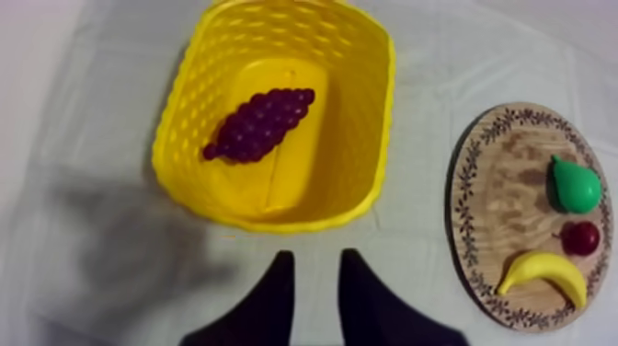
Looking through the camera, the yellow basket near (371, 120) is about 339 millimetres away.
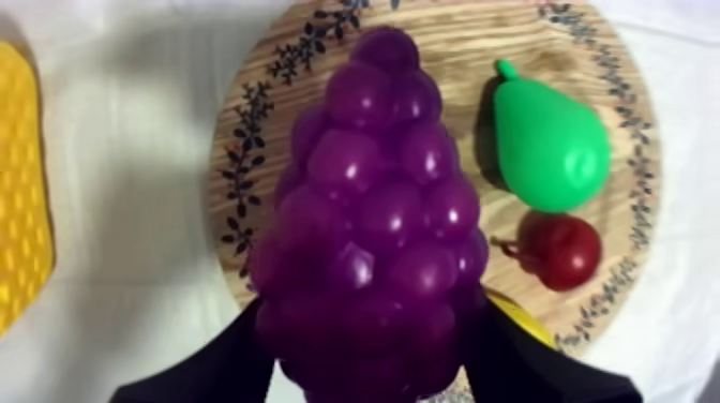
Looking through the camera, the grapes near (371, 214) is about 95 millimetres away.
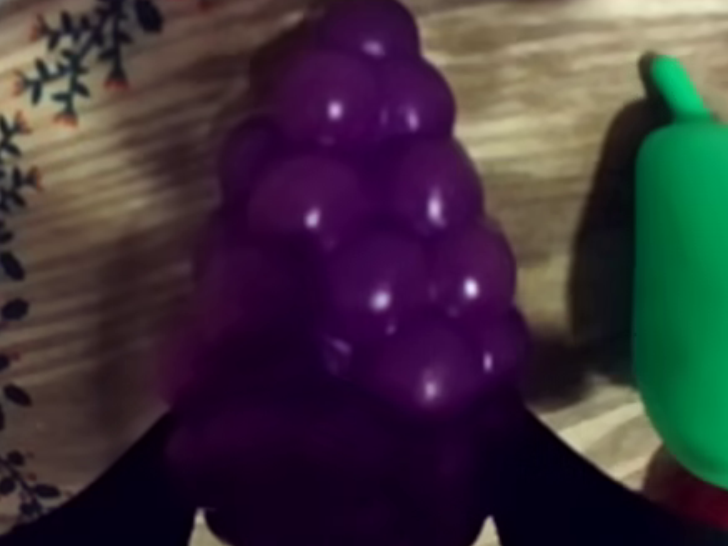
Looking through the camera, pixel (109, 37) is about 125 millimetres away.
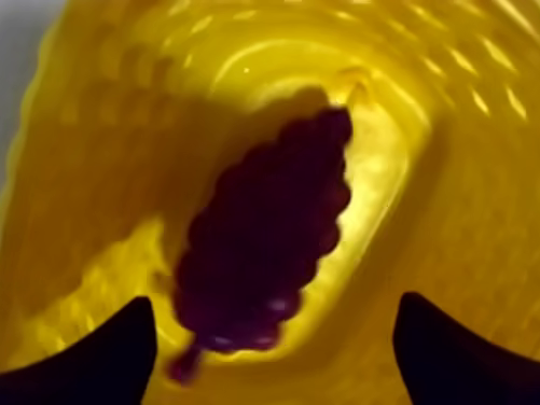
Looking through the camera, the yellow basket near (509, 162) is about 159 millimetres away.
